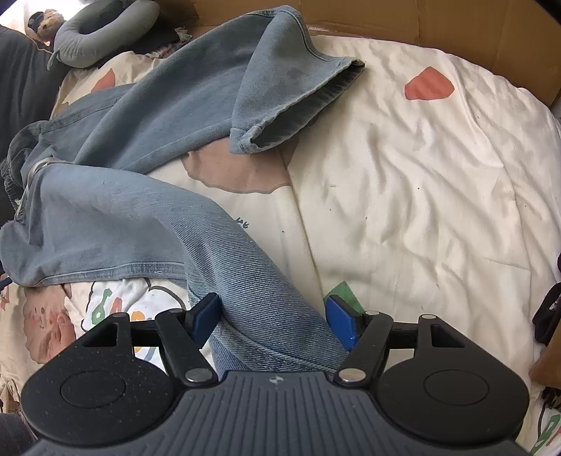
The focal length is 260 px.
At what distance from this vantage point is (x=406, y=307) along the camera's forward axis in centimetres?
17.4

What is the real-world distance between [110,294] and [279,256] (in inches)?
7.88

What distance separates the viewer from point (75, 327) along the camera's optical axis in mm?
248

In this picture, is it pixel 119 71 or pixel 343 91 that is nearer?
pixel 343 91

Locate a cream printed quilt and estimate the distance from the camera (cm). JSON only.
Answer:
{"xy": [420, 181], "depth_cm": 20.2}

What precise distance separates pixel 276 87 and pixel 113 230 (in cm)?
23.4

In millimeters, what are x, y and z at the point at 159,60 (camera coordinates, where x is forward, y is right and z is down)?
(393, -239, -352)

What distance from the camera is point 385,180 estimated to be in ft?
0.693

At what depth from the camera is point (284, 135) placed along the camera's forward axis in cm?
21.8

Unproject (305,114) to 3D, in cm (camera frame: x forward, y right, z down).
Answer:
(22.8, 2.6, -11.6)

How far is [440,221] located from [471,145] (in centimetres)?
9.6

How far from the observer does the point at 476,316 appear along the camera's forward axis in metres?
0.149

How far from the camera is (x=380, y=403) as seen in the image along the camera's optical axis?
0.045 metres

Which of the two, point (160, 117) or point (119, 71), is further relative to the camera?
point (119, 71)

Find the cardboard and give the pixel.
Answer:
[455,28]

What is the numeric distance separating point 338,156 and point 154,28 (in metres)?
0.553

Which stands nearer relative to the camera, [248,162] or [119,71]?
[248,162]

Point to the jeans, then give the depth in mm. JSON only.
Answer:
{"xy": [147, 140], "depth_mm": 290}

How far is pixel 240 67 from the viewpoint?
30.2 centimetres

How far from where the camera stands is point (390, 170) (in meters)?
0.213
